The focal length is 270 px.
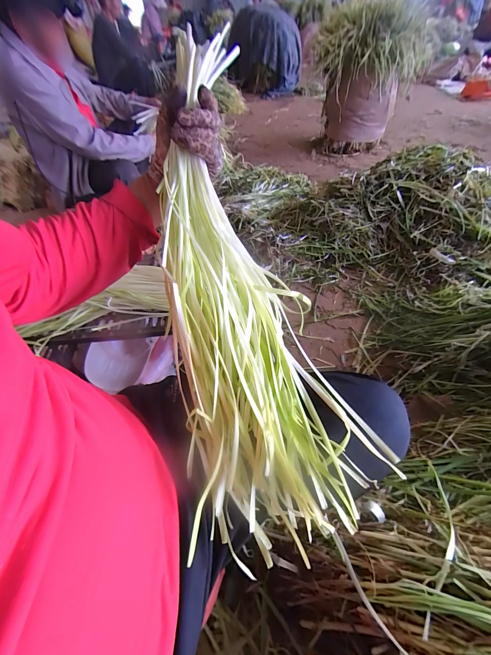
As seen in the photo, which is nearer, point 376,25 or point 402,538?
point 402,538

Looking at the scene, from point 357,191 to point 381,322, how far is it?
70.2 centimetres

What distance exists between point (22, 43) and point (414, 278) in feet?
5.93

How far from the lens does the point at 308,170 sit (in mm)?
2219

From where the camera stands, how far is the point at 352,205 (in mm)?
1284

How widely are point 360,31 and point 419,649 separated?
271.5 centimetres

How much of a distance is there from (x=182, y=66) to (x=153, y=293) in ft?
1.30

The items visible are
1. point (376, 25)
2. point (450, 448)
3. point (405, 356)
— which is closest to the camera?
point (450, 448)

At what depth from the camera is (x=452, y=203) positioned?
1.18 metres

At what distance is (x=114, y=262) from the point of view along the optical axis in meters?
0.39

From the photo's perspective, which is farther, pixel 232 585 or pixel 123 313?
pixel 123 313

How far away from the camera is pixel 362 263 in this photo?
123.0 cm

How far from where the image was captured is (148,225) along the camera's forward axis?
1.266 ft

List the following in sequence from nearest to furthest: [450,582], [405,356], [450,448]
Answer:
[450,582] → [450,448] → [405,356]

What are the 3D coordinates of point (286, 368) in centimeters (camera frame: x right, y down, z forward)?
(4.7, 4.7, 31.2)

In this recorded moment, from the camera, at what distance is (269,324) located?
0.34 m

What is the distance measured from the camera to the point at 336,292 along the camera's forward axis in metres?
1.15

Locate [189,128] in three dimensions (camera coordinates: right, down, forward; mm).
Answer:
(-73, -257, 351)

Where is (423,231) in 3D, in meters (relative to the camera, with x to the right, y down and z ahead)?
(0.794, -0.429, 1.211)

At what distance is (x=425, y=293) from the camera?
3.662 feet

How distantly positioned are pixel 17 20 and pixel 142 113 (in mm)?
548

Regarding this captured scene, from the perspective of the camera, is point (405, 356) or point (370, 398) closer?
point (370, 398)

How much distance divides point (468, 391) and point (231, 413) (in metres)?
0.73
